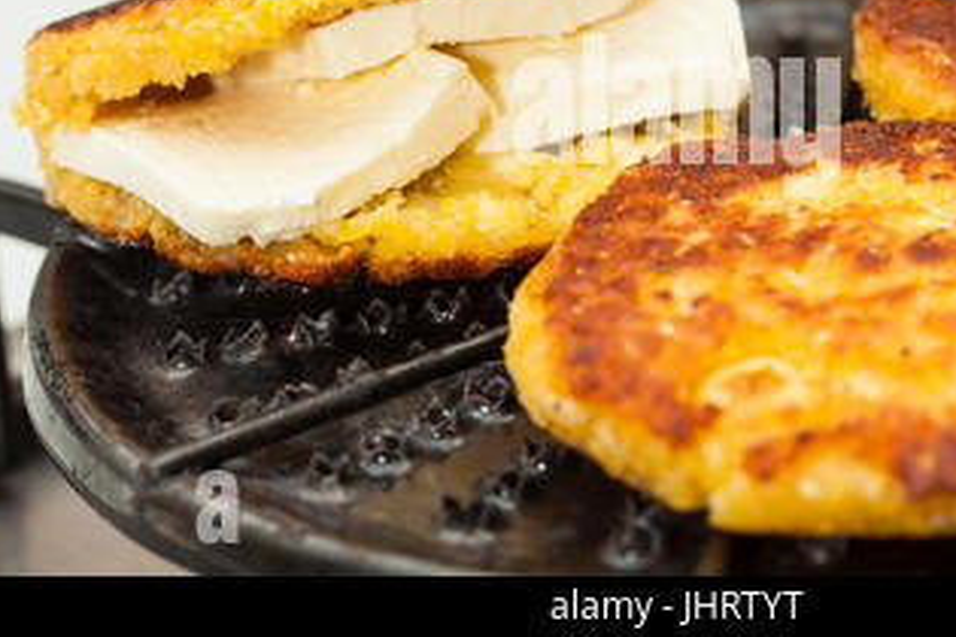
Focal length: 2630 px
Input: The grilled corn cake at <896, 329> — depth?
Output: 32.8 centimeters.
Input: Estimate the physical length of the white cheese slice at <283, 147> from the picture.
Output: 6.3 centimeters.
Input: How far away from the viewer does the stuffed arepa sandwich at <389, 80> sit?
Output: 38.4 centimeters.
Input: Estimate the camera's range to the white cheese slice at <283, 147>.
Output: 38.1 centimeters.
